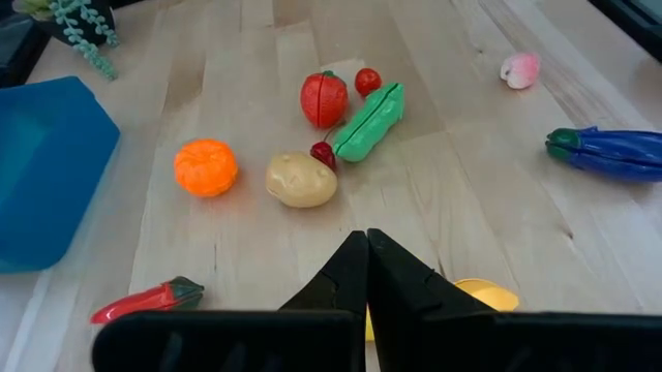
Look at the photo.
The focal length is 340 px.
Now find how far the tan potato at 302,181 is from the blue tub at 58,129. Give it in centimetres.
about 23.6 centimetres
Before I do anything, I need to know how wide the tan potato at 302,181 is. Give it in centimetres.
about 5.2 centimetres
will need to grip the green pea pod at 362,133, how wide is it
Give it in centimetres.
about 2.8 centimetres
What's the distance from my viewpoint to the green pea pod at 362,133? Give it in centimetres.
about 26.6 centimetres
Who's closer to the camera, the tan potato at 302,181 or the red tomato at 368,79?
the tan potato
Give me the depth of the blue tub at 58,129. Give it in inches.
about 11.7 inches
